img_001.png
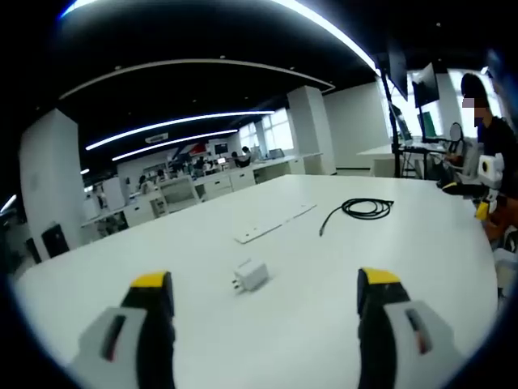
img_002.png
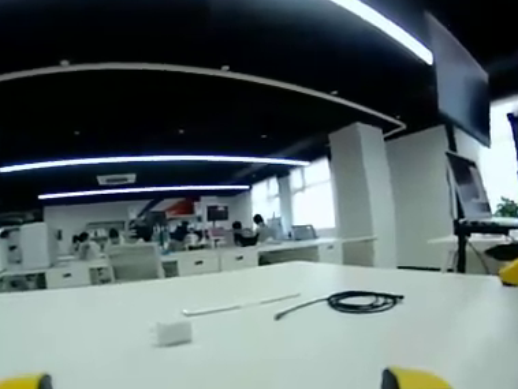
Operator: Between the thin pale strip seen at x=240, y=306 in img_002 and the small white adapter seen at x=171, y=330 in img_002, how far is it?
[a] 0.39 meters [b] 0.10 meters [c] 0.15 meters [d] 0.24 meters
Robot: d
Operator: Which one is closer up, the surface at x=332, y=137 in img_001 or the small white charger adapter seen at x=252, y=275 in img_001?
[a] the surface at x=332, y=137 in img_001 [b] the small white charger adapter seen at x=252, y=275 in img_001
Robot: b
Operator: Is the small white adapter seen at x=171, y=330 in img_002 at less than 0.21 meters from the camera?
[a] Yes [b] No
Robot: b
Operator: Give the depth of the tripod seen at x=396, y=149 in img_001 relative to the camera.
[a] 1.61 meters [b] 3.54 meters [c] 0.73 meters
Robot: c
